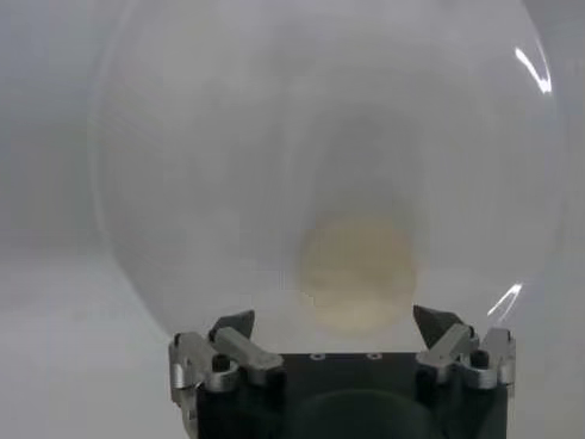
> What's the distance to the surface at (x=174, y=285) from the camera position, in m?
0.249 meters
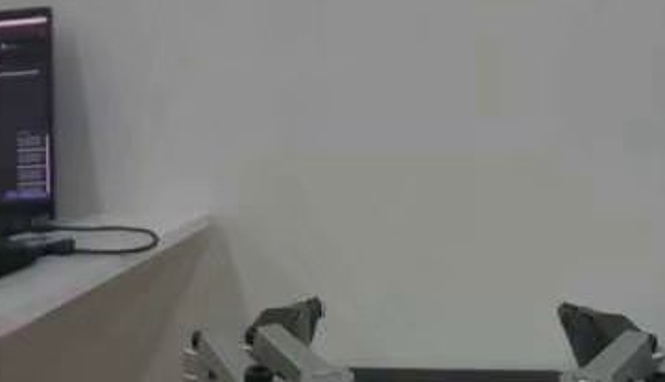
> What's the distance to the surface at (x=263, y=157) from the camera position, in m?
0.752 meters
